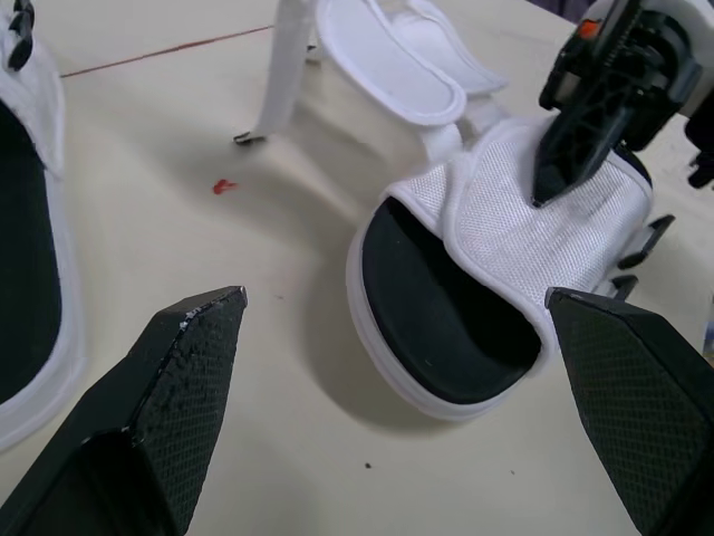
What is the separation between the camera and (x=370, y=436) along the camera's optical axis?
16.3 cm

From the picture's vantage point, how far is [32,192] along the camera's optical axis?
0.164m

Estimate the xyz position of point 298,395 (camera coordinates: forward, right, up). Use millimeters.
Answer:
(168, -23, -48)

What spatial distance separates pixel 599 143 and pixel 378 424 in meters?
0.144

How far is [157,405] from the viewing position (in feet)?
0.198

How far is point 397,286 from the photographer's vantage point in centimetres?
16.2

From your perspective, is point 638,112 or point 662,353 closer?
point 662,353

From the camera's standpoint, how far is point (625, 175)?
192 millimetres

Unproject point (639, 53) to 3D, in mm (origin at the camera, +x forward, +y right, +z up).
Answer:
(177, 114, 88)

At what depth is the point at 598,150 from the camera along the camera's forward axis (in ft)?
0.588

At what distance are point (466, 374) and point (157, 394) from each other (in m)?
0.114

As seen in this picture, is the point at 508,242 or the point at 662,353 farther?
the point at 508,242

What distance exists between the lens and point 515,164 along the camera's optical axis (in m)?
0.188

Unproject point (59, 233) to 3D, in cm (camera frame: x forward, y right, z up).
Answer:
(17.8, -12.2, 1.4)

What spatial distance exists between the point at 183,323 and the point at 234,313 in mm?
26

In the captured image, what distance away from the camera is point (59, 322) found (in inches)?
5.74

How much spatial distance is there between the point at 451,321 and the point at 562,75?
12.4 centimetres

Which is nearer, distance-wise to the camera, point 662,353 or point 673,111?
point 662,353

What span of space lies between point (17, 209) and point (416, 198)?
14.8cm

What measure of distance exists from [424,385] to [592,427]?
2.77 inches

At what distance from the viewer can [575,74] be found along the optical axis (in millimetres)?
187
